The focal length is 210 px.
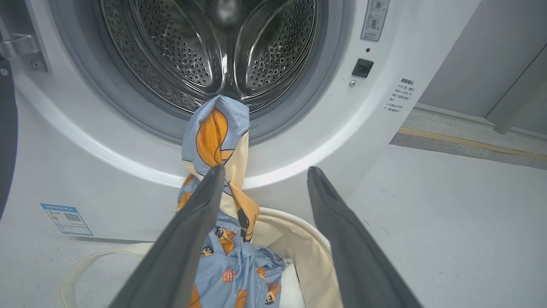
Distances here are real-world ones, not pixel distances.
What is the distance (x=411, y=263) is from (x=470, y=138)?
102.3 centimetres

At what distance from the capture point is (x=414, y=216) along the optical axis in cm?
73.9

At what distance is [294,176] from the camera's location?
0.366 meters

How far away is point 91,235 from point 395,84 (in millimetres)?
655

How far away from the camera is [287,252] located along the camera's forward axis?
0.449 meters

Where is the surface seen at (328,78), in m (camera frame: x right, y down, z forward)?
(0.073, -0.093, 0.272)

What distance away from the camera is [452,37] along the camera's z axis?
236mm

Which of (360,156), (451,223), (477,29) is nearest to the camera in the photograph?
(360,156)

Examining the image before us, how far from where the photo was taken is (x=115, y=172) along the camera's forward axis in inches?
12.79

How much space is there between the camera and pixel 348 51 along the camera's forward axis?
0.254 metres

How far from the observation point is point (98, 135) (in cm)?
29.6

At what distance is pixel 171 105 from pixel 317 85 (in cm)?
23.9

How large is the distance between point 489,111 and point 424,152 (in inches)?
31.07

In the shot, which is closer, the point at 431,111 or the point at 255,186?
the point at 255,186

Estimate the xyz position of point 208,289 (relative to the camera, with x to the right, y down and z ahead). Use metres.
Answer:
(-0.084, 0.184, 0.270)

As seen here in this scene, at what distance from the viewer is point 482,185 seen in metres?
0.970

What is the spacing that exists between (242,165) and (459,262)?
30.12 inches

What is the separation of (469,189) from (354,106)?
1024 millimetres

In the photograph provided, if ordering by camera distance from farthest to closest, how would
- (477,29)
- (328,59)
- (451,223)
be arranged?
1. (477,29)
2. (451,223)
3. (328,59)

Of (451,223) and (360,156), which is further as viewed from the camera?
(451,223)

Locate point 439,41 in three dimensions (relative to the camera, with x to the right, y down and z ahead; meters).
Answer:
(0.198, -0.128, 0.238)

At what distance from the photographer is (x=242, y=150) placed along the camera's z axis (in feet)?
1.064

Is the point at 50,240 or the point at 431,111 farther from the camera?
the point at 431,111
